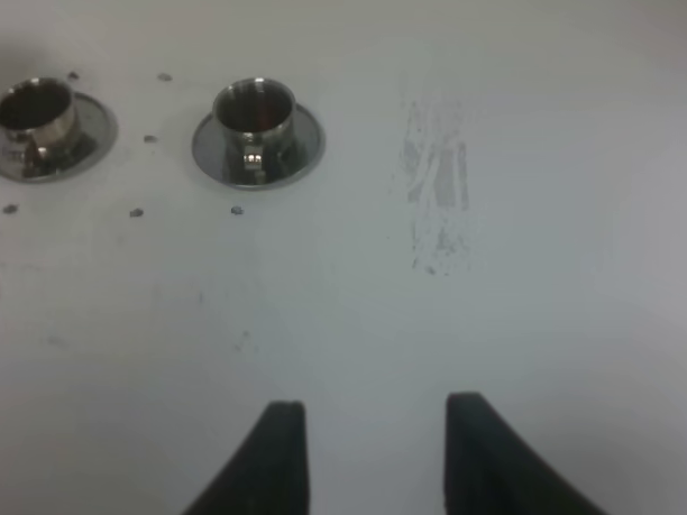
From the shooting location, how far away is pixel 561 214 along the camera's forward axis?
460mm

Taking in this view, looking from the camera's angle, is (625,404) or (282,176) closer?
(625,404)

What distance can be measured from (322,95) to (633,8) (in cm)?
29.5

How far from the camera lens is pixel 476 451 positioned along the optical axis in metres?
0.09

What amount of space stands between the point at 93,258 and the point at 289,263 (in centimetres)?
12.9

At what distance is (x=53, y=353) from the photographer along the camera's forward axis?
0.40m

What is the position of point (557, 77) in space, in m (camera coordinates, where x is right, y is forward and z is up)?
(0.172, 0.550, 0.145)

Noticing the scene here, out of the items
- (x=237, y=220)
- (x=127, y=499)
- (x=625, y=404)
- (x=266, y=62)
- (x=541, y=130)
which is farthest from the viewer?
(x=266, y=62)

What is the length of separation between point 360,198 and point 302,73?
0.15 m

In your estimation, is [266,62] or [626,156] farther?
[266,62]

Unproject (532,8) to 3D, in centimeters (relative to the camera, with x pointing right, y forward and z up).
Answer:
(16.9, 61.0, 22.2)

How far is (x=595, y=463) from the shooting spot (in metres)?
0.35

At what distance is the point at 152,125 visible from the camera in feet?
1.73

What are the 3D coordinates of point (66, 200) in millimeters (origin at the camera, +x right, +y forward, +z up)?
(-195, 480, 40)

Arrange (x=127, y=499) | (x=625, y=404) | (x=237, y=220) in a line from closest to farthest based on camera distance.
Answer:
(x=127, y=499) → (x=625, y=404) → (x=237, y=220)

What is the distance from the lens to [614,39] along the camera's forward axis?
57.9cm

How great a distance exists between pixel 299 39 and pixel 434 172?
194 mm

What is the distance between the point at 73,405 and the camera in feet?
1.25

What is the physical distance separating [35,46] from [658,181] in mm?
517

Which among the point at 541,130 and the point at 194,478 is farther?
the point at 541,130

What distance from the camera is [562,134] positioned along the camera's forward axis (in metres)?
0.51

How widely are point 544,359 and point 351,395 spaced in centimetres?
11.4

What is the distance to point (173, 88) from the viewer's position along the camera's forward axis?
55.4 cm
